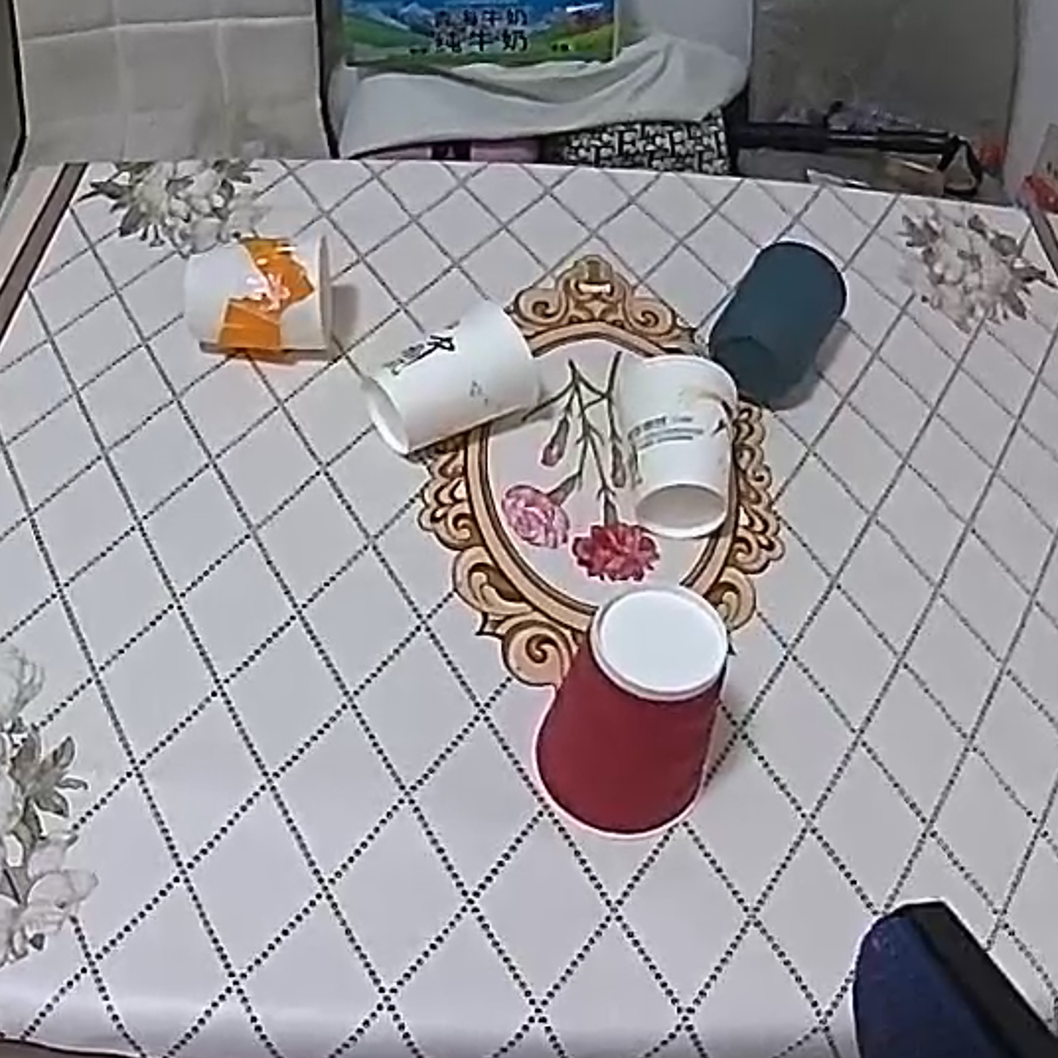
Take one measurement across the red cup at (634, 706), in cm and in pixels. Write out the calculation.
Physical size: about 7.0 cm
Edge pixels: (565, 679), (710, 737)
Size in the image = sqrt((710 - 565)^2 + (737 - 679)^2) = 156 px
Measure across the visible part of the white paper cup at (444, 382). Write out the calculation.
Physical size: about 10.3 cm
Edge pixels: (371, 414), (530, 346)
Size in the image = sqrt((530 - 371)^2 + (414 - 346)^2) = 173 px
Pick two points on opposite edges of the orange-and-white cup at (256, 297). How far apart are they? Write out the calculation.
Physical size: about 9.5 cm
Edge pixels: (184, 297), (330, 297)
Size in the image = 330 - 184 = 146 px
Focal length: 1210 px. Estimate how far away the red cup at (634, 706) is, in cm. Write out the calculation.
Distance = focal length * physical size / size in the image = 1210 * 7.0 / 156 = 54.3 cm
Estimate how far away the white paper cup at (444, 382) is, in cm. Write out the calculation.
Distance = focal length * physical size / size in the image = 1210 * 10.3 / 173 = 72.0 cm
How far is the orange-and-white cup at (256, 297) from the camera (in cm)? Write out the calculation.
Distance = focal length * physical size / size in the image = 1210 * 9.5 / 146 = 78.7 cm
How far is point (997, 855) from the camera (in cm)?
55.3
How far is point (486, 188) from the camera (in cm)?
92.1
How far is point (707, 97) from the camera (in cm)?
142.6
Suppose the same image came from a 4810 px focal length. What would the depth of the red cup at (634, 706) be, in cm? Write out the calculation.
Distance = focal length * physical size / size in the image = 4810 * 7.0 / 156 = 215.8 cm
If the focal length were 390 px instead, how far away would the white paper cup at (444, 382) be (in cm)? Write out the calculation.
Distance = focal length * physical size / size in the image = 390 * 10.3 / 173 = 23.2 cm
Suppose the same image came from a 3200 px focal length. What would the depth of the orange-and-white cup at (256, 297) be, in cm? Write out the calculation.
Distance = focal length * physical size / size in the image = 3200 * 9.5 / 146 = 208.2 cm
